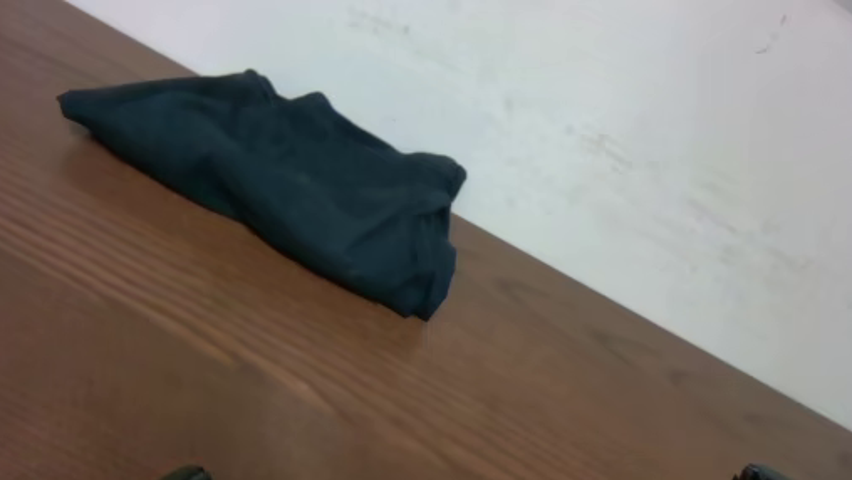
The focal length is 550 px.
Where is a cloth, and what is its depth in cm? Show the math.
Position in the image: (264, 156)
Edges: (126, 86), (456, 252)
Apparent size = sqrt((456 - 126)**2 + (252 - 86)**2) = 369 px
True size ~ 28.3 cm
Depth = focal length * true size / apparent size = 550 * 28.3 / 369 = 42.2 cm
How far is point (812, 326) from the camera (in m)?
0.63
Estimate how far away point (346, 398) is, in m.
0.32
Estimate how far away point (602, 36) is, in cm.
50.7
